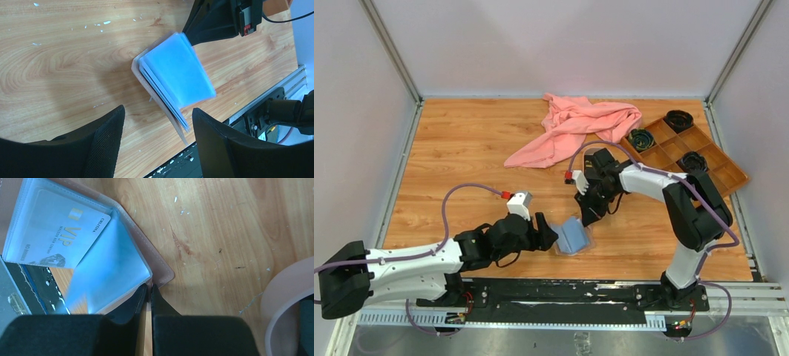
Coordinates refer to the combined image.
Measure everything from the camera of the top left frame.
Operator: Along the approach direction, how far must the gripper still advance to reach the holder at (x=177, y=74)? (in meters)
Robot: 0.075 m.
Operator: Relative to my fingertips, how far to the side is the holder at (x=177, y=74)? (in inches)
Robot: Right: 0.9 in.
